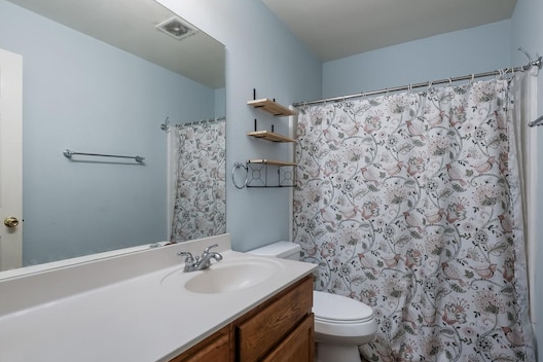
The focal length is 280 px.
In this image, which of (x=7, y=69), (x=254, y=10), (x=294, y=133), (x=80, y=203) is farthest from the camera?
(x=294, y=133)

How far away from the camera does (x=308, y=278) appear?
127 cm

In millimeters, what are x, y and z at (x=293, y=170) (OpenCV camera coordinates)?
(175, -83, 2258)

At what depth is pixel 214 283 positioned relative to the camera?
1248 millimetres

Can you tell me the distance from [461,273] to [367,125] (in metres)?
1.08

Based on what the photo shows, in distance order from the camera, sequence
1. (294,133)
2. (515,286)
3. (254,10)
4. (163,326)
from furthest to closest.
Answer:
(294,133) → (254,10) → (515,286) → (163,326)

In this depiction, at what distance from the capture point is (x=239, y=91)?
1.71m

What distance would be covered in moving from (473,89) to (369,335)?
152 cm

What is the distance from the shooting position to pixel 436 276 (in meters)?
1.72

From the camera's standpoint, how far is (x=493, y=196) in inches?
63.3

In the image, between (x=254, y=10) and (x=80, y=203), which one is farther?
(x=254, y=10)

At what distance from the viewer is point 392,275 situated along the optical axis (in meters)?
1.85

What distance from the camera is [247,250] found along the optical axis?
5.81 ft

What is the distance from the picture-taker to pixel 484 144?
1638 mm

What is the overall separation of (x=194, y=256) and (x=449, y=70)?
2.42 metres

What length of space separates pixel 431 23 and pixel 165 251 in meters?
2.47

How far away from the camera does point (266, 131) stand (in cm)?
187

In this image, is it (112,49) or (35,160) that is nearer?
(35,160)

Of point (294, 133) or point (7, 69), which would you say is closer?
point (7, 69)

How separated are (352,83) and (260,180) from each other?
1.49m

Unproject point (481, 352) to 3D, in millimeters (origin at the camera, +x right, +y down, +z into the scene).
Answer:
(1224, 999, 1614)

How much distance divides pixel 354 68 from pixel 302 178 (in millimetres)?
1271

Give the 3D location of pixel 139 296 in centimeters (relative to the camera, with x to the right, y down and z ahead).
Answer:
(-44, 38, 91)
